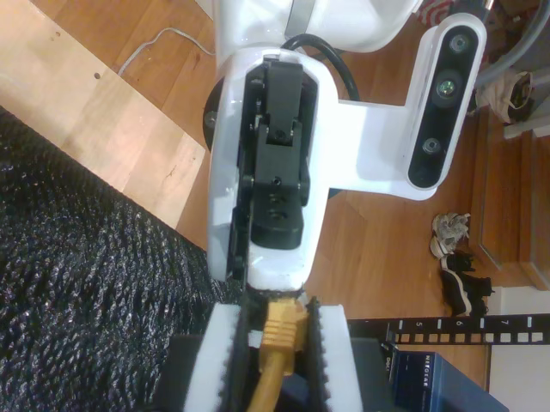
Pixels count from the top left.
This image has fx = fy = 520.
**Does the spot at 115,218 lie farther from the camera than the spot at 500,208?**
no

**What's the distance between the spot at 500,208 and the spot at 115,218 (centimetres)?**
401.4 cm

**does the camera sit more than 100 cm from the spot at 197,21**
yes

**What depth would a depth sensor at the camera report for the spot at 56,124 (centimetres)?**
61.3 cm

